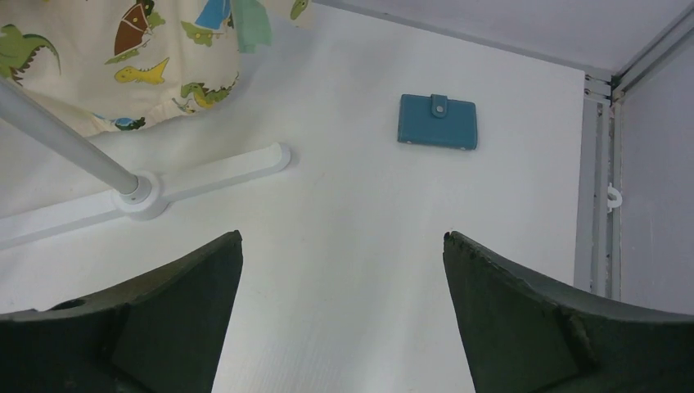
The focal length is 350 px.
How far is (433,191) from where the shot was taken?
0.454m

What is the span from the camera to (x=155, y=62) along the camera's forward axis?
36.7cm

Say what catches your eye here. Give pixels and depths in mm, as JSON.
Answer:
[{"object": "desk", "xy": [368, 312], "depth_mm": 394}, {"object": "closed card holder", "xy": [438, 121], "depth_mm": 477}]

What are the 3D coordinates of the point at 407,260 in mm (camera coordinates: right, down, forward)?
(73, 74, 418)

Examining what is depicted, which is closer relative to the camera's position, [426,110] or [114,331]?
[114,331]

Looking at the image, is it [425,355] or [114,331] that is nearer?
[114,331]

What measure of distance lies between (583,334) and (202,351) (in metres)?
0.100

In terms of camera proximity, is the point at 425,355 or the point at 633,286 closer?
the point at 425,355

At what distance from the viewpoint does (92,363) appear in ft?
0.202

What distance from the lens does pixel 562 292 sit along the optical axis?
0.083 m

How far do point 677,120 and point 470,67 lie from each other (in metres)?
0.260

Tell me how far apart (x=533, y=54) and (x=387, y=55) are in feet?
0.789

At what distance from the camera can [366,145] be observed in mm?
478

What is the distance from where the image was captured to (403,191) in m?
0.452

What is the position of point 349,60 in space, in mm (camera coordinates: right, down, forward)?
(7, -207, 535)

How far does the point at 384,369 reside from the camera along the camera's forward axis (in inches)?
14.62

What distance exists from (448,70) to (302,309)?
403 mm

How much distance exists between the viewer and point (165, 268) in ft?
0.334
